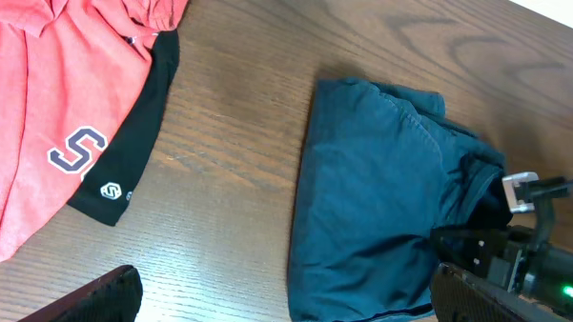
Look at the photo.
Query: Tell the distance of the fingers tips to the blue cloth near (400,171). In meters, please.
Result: 0.324 meters
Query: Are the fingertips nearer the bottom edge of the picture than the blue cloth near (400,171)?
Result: yes
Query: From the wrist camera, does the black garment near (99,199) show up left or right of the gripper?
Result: left
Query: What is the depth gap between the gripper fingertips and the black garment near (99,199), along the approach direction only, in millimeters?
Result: 194 millimeters
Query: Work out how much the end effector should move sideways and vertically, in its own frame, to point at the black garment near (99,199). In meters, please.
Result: 0.189 meters left, then 0.089 meters down
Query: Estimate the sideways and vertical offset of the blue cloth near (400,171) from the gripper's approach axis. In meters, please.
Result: 0.141 meters right, then 0.097 meters down
